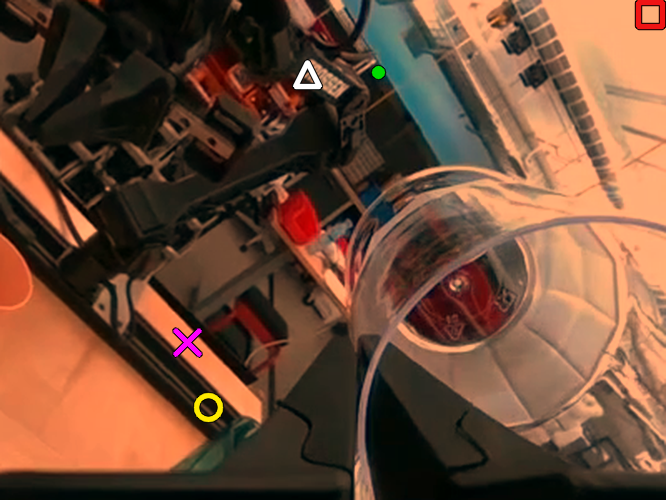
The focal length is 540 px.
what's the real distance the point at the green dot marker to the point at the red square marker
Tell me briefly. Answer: Approximately 1942 mm.
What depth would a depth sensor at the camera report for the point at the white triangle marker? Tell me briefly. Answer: Somewhere near 522 mm.
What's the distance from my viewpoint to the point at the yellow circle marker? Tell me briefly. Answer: Close to 730 mm.
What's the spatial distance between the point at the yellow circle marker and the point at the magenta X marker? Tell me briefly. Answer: approx 109 mm
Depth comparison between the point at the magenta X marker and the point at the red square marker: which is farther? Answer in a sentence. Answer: The point at the red square marker sits farther back.
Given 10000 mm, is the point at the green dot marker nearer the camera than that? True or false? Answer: true
